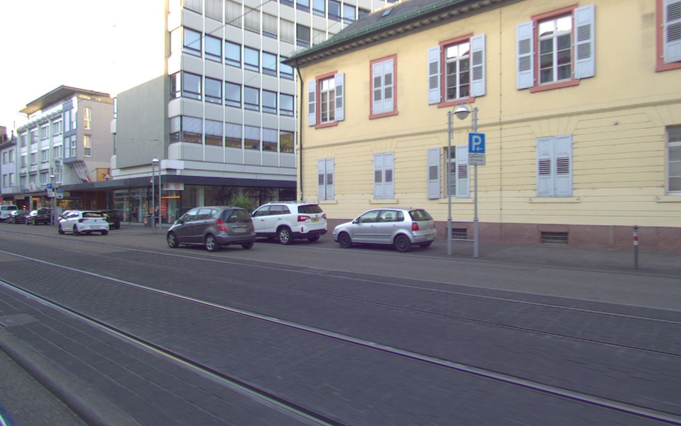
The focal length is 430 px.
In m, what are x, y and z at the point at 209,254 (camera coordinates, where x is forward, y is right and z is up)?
(14.25, -4.38, -1.35)

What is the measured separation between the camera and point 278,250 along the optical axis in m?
15.7

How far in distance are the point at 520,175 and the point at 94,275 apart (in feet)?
44.1

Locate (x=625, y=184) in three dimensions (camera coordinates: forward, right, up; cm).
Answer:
(1324, 881, 85)

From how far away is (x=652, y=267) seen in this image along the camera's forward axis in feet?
33.6

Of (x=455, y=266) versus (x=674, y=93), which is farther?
(x=674, y=93)

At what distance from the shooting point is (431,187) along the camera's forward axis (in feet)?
57.2

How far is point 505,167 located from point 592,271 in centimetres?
628

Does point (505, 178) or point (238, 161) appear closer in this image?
point (505, 178)

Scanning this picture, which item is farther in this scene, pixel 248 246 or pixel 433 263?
pixel 248 246

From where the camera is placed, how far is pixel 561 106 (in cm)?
1435

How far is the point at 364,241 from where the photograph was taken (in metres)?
15.0

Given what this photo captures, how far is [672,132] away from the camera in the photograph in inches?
511

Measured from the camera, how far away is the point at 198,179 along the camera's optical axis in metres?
30.3

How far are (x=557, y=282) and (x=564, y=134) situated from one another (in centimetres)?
762

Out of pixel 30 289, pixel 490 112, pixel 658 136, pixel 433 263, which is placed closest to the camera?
pixel 30 289

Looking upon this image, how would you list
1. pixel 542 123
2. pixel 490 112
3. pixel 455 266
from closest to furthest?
pixel 455 266
pixel 542 123
pixel 490 112

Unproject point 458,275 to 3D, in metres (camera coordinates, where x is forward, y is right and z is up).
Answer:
(9.52, 2.61, -1.34)

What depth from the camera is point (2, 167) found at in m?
63.5

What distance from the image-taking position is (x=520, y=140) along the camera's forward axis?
15.2m

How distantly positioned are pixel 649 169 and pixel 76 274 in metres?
15.6

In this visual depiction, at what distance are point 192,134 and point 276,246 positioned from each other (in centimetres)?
1807

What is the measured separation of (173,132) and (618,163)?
92.3 feet
